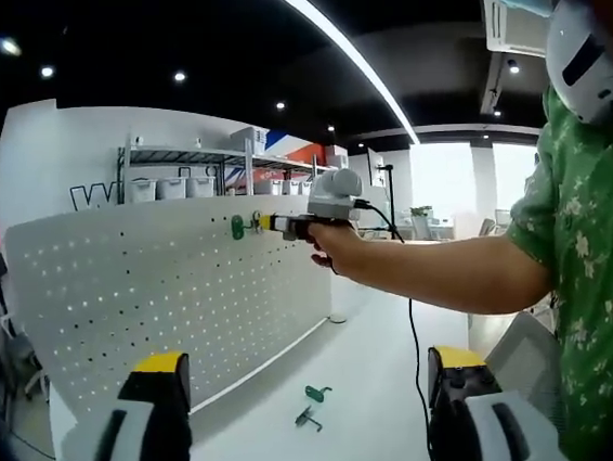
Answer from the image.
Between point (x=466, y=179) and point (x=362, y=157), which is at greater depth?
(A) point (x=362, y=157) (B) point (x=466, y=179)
(A)
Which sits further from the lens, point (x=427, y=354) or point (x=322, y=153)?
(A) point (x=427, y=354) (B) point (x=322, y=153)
(B)
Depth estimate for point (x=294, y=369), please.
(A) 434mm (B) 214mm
(A)
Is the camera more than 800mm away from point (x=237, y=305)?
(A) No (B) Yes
(A)
